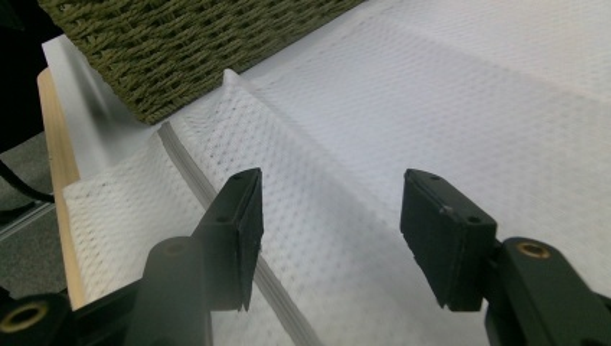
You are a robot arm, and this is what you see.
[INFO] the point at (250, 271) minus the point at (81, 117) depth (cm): -20
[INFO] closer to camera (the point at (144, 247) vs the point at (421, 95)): point at (144, 247)
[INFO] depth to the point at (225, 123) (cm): 24
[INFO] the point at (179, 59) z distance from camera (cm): 24
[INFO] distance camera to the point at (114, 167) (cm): 23
